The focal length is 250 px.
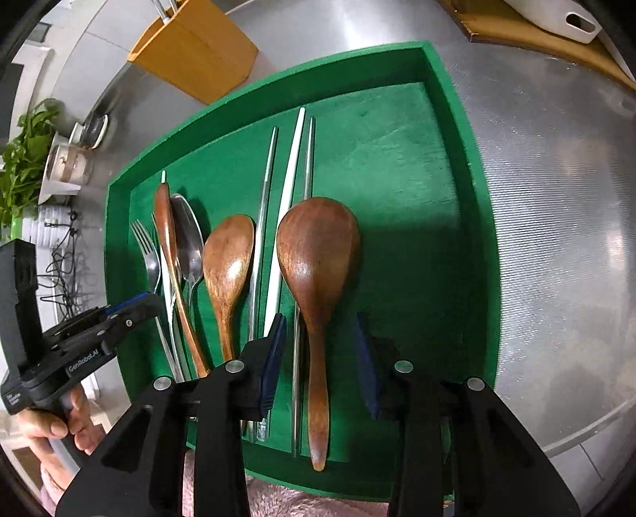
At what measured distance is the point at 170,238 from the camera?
0.155 m

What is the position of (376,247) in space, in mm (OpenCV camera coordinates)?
(31, -7, 127)

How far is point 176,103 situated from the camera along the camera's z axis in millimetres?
213

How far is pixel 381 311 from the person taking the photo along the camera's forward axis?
12.6 cm

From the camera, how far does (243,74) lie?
0.170m

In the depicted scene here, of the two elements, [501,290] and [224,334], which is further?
[224,334]

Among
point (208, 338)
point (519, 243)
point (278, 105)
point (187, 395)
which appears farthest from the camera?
point (208, 338)

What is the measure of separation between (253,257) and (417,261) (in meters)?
0.095

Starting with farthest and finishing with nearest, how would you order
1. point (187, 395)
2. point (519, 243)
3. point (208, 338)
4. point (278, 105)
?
point (208, 338)
point (278, 105)
point (519, 243)
point (187, 395)

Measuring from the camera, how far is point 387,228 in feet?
0.409

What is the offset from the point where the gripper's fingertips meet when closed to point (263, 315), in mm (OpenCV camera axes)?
(-36, -2, 21)

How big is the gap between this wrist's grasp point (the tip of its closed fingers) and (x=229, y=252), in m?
0.069

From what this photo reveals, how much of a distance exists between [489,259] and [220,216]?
0.541 feet

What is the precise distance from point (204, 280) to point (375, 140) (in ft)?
0.498

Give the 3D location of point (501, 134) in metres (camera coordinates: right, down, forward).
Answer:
(0.117, -0.081, 0.106)

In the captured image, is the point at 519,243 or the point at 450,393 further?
the point at 519,243

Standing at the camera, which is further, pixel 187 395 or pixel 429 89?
pixel 429 89

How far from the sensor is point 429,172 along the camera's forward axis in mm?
116

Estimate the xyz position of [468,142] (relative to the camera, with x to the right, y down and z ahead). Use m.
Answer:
(0.064, -0.050, 0.080)

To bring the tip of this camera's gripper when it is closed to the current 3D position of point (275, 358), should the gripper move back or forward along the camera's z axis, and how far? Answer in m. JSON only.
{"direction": "back", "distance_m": 0.041}

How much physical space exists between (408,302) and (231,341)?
4.42 inches

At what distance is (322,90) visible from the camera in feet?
0.419

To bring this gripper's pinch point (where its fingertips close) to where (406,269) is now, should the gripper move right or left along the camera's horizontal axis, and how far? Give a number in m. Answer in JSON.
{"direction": "right", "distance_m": 0.045}

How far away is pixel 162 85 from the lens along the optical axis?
0.234 meters

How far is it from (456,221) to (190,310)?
0.635 feet

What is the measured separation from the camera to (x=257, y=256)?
14.7cm

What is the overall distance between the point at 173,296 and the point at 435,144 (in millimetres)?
217
